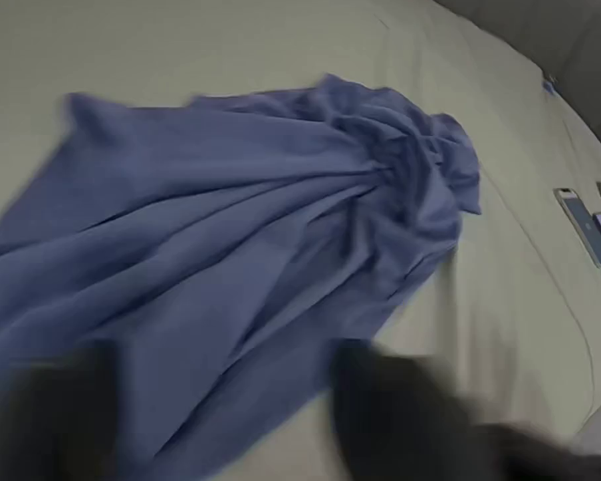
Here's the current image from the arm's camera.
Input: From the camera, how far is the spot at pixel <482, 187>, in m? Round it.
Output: Maybe 0.50 m.
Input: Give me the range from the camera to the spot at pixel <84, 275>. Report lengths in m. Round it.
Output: The spot at pixel <84, 275> sits about 0.25 m away.
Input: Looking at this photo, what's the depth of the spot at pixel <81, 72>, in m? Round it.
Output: Around 0.40 m.
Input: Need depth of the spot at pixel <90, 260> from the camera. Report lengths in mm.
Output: Depth: 257 mm.
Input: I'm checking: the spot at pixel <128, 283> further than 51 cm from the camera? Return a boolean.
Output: False
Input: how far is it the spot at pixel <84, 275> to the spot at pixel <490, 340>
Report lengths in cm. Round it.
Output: They're about 37 cm apart.
